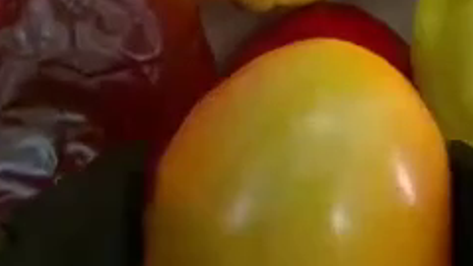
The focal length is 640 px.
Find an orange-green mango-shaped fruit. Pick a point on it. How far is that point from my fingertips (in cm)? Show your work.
Where the fingertips would meet: at (294, 165), depth ≈ 10.9 cm
Orange-green mango-shaped fruit: at (294, 229), depth ≈ 8.3 cm
Ahead = object depth − fingertip depth = 8.3 − 10.9 = -2.6 cm
Right of the fingertips ≈ -0.2 cm
Down from the fingertips ≈ 0.4 cm
Distance = √(ahead² + right² + down²) = √((-2.6)² + (-0.2)² + 0.4²) = 2.6 cm
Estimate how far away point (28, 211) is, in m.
0.076
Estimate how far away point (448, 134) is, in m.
0.134
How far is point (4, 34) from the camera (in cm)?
12.1
